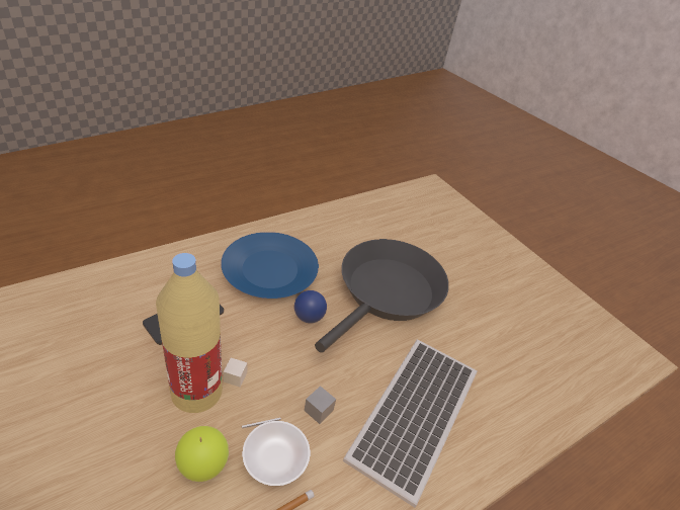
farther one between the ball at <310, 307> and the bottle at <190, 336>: the ball
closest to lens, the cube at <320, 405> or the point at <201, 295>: the point at <201, 295>
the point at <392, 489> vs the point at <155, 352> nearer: the point at <392, 489>
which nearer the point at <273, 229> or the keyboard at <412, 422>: the keyboard at <412, 422>
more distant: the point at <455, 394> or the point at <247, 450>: the point at <455, 394>
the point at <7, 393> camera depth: 809 millimeters
